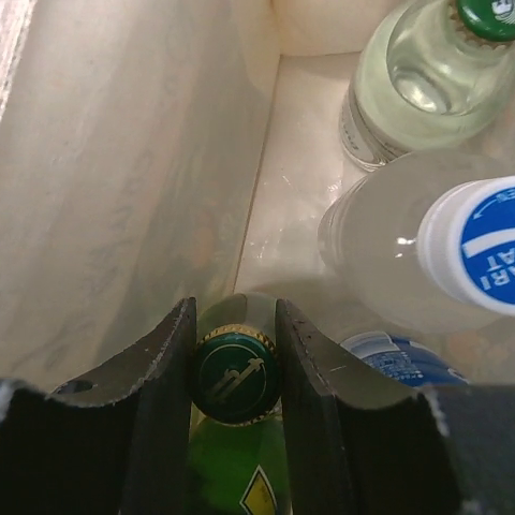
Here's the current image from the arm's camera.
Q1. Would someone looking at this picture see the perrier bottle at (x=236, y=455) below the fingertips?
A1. Yes.

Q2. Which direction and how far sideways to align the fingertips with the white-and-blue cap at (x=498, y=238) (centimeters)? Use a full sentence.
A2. The left/right displacement of the white-and-blue cap at (x=498, y=238) relative to the tool tip is 5.4 cm to the right.

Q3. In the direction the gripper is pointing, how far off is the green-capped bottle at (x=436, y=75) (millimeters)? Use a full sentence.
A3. In the pointing direction, the distance still to close between the jaws and the green-capped bottle at (x=436, y=75) is 60 mm.

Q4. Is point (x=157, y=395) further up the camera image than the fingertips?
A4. No.

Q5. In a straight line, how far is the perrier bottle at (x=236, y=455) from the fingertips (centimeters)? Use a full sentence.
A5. From the fingertips, the distance to the perrier bottle at (x=236, y=455) comes to 11.2 cm.

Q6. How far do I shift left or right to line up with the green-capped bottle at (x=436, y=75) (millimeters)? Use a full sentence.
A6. For the fingers to line up with the green-capped bottle at (x=436, y=75), the hand should shift 70 mm to the right.

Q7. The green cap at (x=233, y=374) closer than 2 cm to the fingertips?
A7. no

